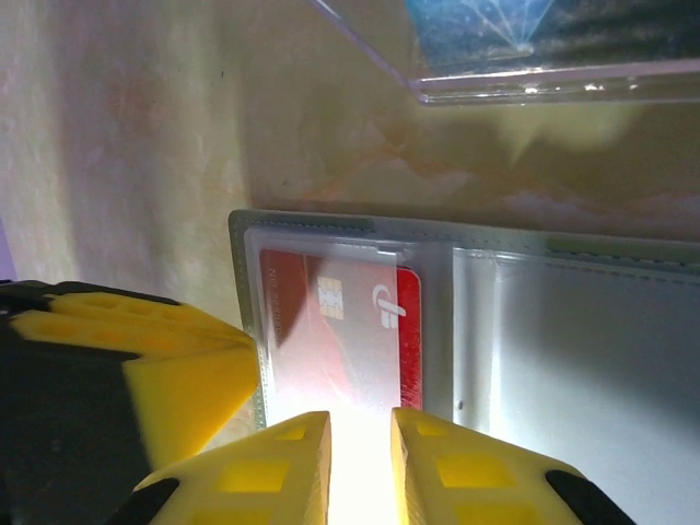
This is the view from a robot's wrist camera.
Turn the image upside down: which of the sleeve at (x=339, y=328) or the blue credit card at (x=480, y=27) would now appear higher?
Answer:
the sleeve
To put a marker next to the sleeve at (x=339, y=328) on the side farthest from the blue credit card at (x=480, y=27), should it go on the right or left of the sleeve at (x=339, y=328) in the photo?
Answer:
left
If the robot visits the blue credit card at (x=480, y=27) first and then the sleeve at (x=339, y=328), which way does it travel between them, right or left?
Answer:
left
